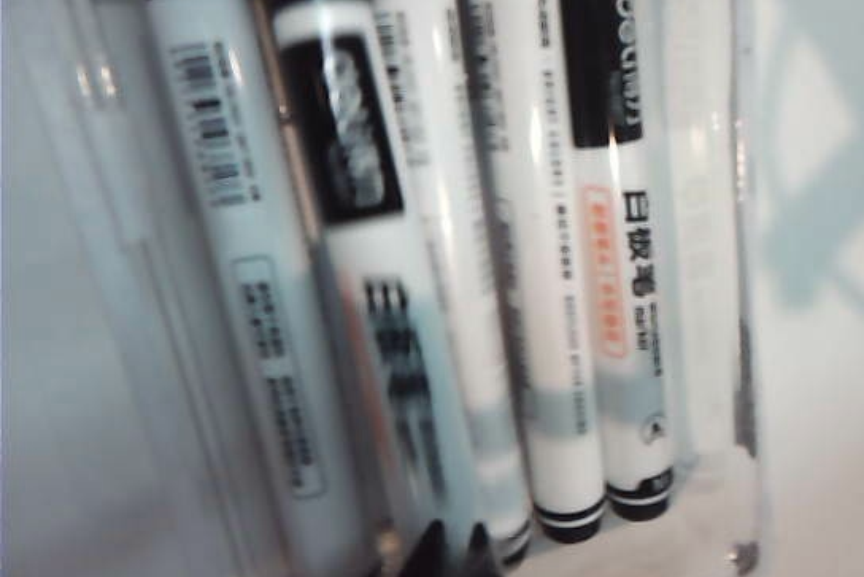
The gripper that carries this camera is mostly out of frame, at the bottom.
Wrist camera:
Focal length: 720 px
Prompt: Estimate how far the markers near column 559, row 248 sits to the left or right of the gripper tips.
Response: Right: 0.6 in

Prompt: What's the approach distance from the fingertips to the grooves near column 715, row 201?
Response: 3.1 in

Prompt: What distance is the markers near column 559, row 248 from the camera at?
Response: 5.1 in

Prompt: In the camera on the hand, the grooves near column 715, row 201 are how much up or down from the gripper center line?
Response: Up: 0.6 in

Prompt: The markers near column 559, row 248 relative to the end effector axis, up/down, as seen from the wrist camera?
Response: Up: 0.7 in

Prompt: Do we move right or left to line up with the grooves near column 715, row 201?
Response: Right

